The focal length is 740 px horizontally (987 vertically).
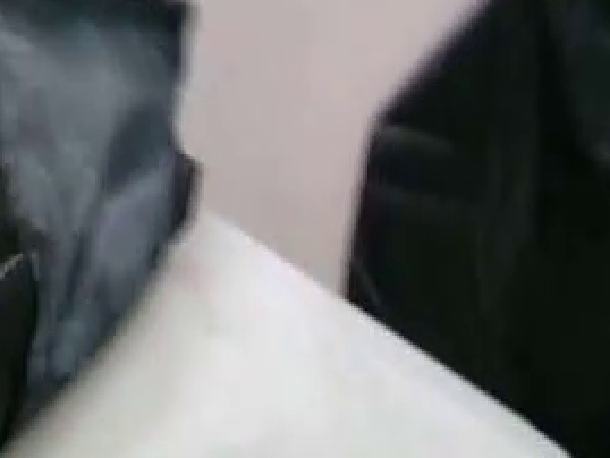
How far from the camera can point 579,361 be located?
31.6 cm

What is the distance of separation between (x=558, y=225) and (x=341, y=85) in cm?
17.8

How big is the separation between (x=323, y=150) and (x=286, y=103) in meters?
0.048

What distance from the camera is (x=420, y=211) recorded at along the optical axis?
1.256 feet

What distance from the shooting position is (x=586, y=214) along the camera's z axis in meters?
0.316

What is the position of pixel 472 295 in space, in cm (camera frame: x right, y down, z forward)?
(8.0, 2.4, 35.8)

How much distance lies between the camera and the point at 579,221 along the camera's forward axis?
0.319 m

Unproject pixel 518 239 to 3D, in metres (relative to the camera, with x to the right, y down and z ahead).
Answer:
(0.096, 0.004, 0.340)

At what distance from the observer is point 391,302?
15.58 inches

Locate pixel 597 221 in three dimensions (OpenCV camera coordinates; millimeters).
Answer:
(121, -2, 313)

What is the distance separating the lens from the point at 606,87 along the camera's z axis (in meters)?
0.311

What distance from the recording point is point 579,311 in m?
0.317

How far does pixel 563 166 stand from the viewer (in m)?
0.326

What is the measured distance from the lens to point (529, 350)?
1.095 feet
